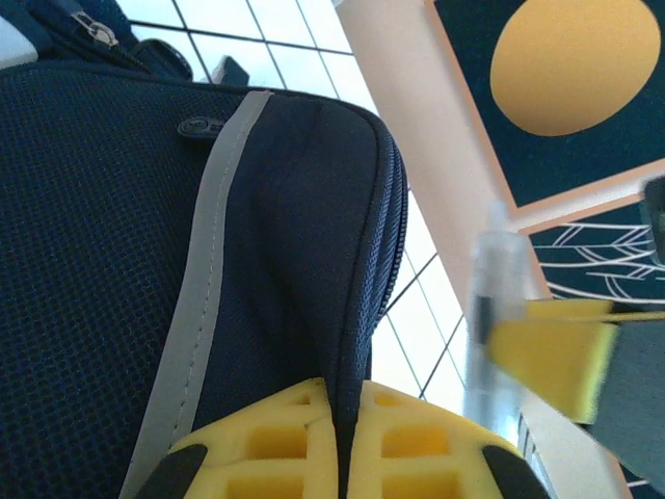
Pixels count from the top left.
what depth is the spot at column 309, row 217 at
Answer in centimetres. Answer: 10.5 centimetres
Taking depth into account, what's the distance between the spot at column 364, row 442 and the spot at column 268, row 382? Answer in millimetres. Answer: 40 millimetres
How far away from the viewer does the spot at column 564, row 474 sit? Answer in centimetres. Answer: 67.3 centimetres
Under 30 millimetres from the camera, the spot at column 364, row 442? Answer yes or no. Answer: No
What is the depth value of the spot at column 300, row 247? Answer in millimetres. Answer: 101 millimetres
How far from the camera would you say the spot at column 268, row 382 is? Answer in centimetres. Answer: 9.9 centimetres
